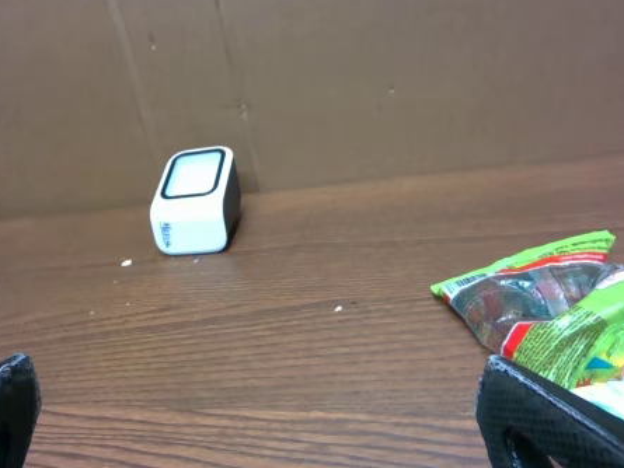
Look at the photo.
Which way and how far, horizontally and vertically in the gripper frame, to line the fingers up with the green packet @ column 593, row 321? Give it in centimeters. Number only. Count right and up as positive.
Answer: [+19.7, -9.5]
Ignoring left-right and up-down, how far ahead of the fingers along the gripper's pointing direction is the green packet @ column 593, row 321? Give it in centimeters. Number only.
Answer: 14.3
